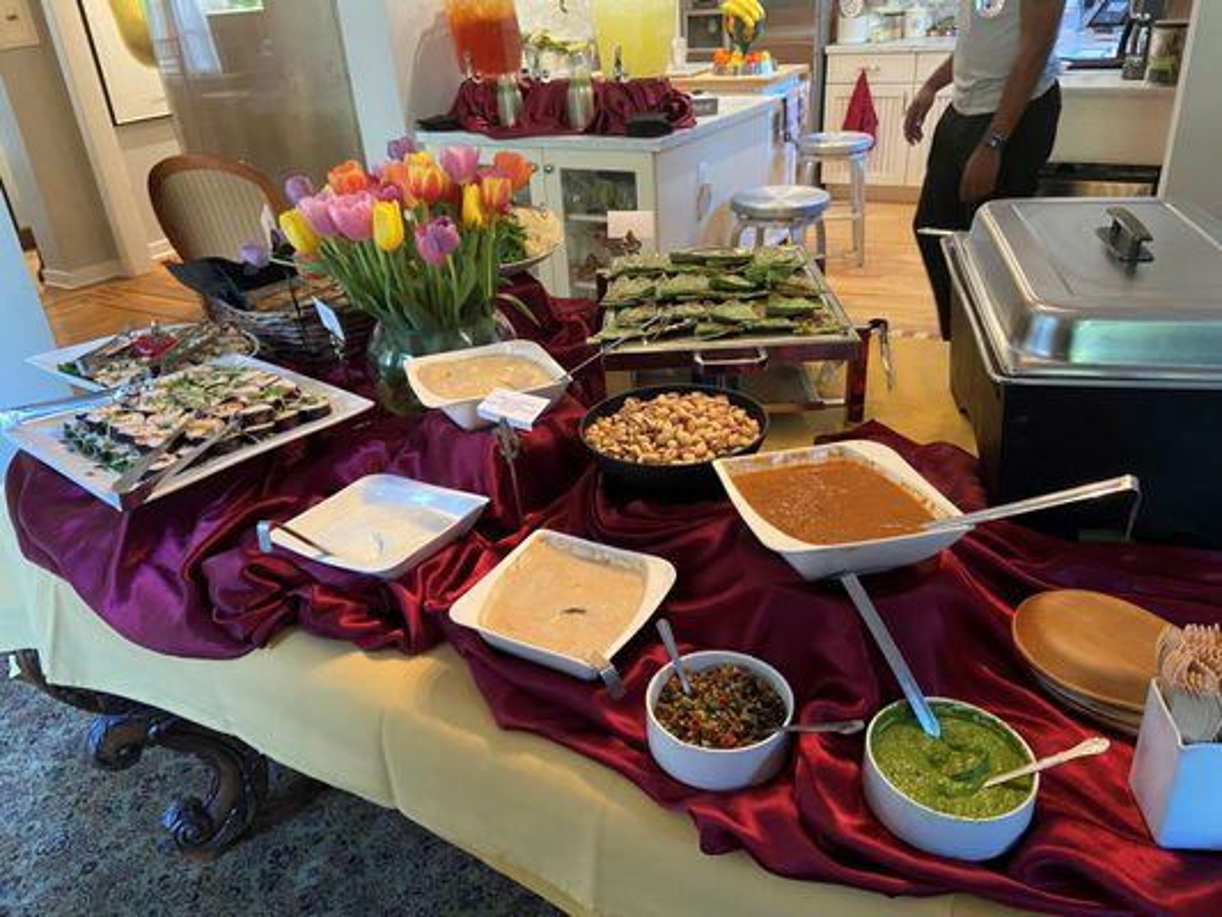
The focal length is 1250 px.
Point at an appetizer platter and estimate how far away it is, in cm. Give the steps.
Pixel: (721, 306)
Edges: (601, 303), (842, 308)
Span in the image = √((842 - 601)² + (308 - 303)²) = 241 px
Physical span ≈ 40.3 cm
Distance = focal length · physical span / span in the image = 1250 · 40.3 / 241 = 209.0 cm
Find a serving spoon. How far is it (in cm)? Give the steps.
Pixel: (1046, 505)
Edges: (922, 526), (1140, 489)
Span in the image = √((1140 - 922)² + (526 - 489)²) = 221 px
Physical span ≈ 26.1 cm
Distance = focal length · physical span / span in the image = 1250 · 26.1 / 221 = 147.6 cm
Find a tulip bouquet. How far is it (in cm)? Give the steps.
Pixel: (409, 232)
Edges: (285, 234), (512, 230)
Span in the image = √((512 - 285)² + (234 - 230)²) = 227 px
Physical span ≈ 36.3 cm
Distance = focal length · physical span / span in the image = 1250 · 36.3 / 227 = 199.9 cm
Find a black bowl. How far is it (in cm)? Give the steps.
Pixel: (670, 475)
Edges: (599, 464), (766, 429)
Span in the image = √((766 - 599)² + (464 - 429)²) = 171 px
Physical span ≈ 24.1 cm
Distance = focal length · physical span / span in the image = 1250 · 24.1 / 171 = 176.2 cm
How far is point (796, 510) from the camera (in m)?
1.624
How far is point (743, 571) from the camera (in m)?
1.624
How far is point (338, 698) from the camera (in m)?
1.681
